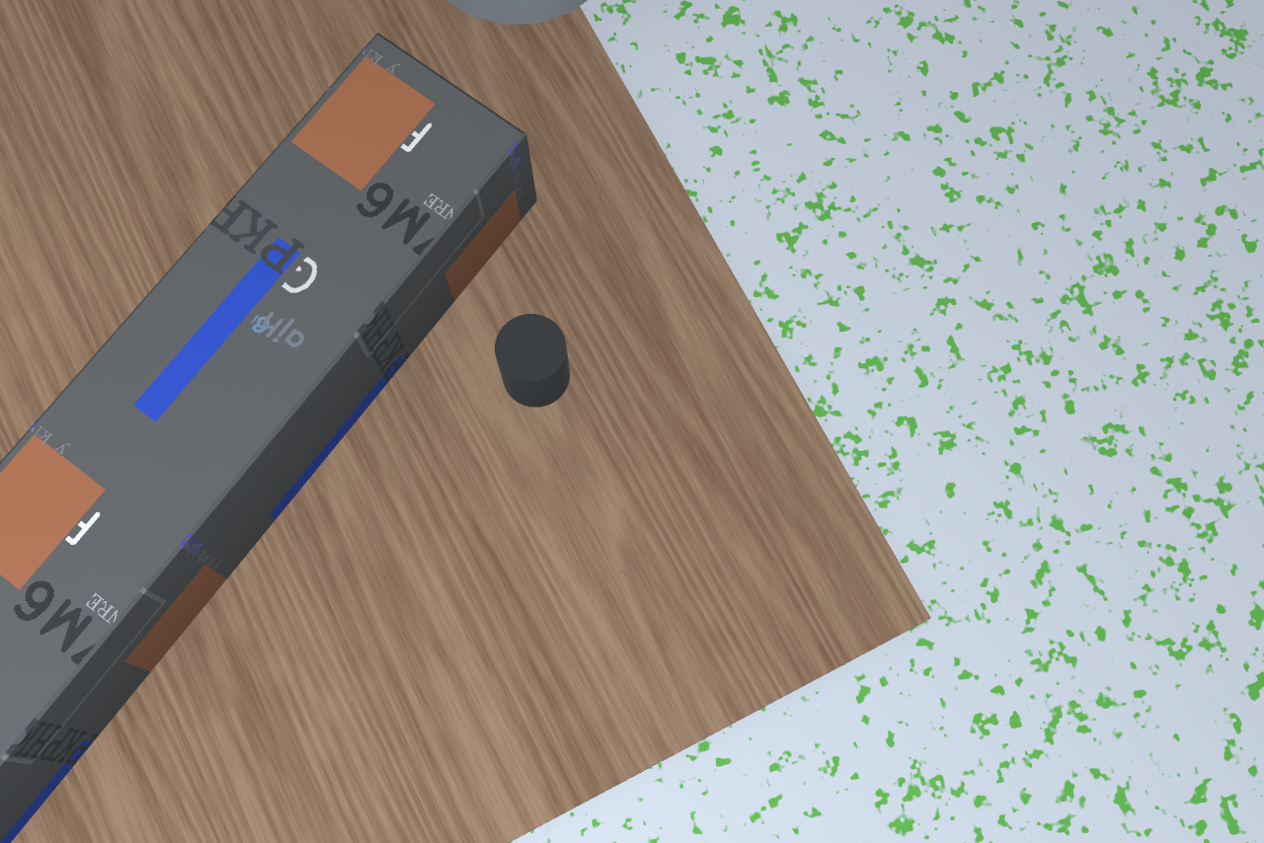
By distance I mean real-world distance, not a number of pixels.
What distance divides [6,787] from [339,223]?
0.14 meters

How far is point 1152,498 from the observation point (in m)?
0.37

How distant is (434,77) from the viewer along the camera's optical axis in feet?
1.17

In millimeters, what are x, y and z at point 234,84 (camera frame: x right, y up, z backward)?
(-104, 88, -400)

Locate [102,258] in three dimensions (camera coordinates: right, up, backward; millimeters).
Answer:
(-133, 41, -387)

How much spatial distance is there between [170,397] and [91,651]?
57mm

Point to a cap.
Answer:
[532,359]

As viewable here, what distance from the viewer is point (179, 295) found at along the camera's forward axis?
0.34 meters

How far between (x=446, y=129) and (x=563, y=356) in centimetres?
5.9

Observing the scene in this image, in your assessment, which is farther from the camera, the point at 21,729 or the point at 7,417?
the point at 7,417

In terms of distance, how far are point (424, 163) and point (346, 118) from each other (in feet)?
0.07

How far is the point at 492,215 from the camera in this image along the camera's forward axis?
1.205 feet

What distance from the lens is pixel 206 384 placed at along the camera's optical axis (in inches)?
13.24

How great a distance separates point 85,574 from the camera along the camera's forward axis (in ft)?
1.07

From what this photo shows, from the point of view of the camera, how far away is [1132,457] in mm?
373

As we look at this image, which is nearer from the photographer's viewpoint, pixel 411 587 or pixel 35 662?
pixel 35 662

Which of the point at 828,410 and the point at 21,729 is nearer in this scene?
the point at 21,729

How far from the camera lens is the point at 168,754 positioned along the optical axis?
1.158 feet
